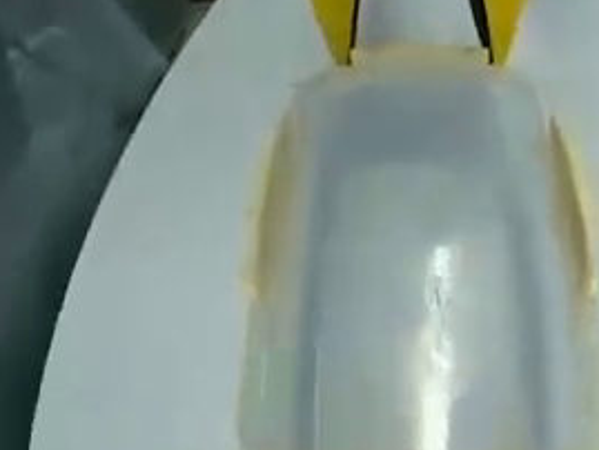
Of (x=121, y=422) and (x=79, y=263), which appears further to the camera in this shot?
(x=79, y=263)

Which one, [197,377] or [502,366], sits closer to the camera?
[502,366]

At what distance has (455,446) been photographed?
0.17 metres

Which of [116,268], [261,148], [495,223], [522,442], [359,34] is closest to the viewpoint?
[522,442]

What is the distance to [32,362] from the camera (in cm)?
27.8

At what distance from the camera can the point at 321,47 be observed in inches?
13.62

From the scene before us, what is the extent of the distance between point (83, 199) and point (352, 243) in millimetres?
217

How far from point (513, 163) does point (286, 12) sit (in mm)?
270

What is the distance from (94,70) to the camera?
0.33m

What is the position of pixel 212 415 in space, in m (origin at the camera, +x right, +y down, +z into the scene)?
(-0.043, 0.085, 0.202)

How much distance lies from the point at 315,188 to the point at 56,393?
184 millimetres

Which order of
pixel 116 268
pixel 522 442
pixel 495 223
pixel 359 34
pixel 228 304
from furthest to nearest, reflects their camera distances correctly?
pixel 359 34 → pixel 116 268 → pixel 228 304 → pixel 495 223 → pixel 522 442

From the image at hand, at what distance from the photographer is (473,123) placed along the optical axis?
22.6cm

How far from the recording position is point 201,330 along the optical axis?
229 millimetres

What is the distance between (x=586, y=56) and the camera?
29.4 cm

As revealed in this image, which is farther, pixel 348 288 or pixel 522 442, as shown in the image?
pixel 348 288

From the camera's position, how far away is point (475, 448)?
0.535 feet

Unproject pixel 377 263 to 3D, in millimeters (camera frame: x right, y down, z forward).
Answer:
(35, 18, 210)

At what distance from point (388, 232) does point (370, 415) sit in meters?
0.08

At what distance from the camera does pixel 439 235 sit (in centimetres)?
20.4

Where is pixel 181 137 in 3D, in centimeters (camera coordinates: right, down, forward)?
(-8.4, -6.1, 31.8)

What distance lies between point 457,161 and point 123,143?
259 mm

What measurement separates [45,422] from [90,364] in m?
0.04
